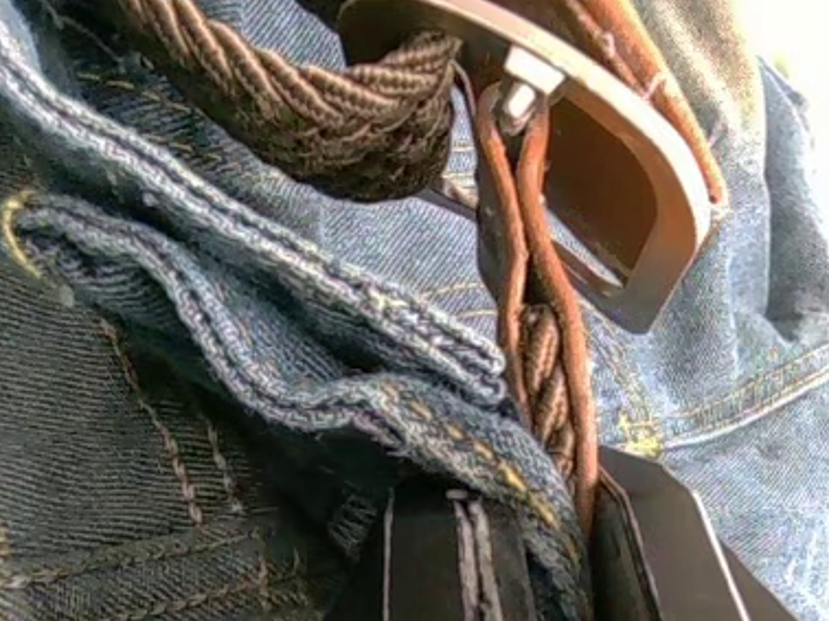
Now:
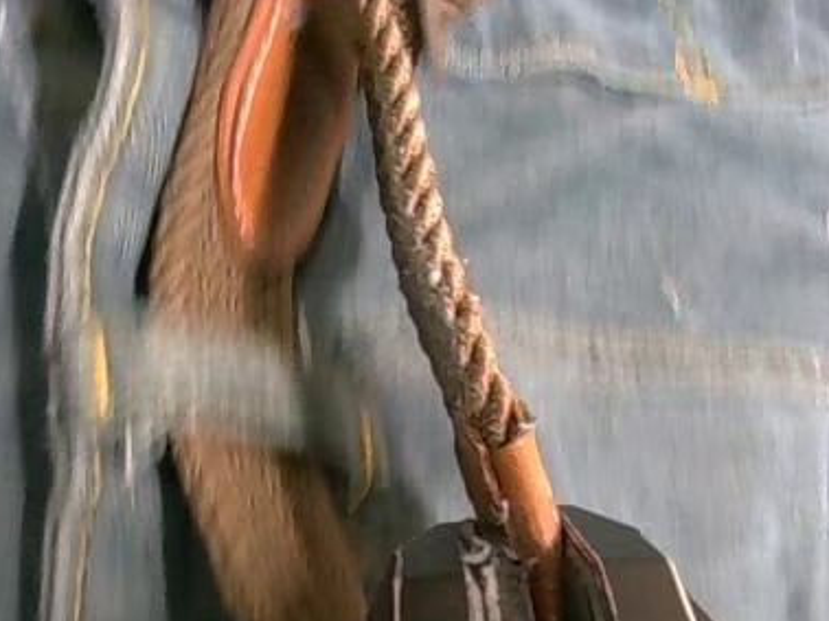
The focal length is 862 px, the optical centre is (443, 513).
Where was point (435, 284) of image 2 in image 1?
moved
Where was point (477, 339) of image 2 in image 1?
moved
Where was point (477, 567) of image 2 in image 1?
on the gripper
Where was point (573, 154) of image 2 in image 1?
hidden
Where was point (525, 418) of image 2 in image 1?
moved
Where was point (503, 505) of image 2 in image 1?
moved
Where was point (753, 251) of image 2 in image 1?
out of view
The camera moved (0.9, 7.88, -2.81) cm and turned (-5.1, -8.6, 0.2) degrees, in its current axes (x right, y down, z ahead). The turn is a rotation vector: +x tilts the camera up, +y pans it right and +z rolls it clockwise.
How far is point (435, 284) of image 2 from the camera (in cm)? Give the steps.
Match in image 1: it moved, so can't triangulate
Estimated depth ~ 9.3 cm
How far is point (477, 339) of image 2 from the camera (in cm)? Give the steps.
Match in image 1: it moved, so can't triangulate
Estimated depth ~ 9.0 cm
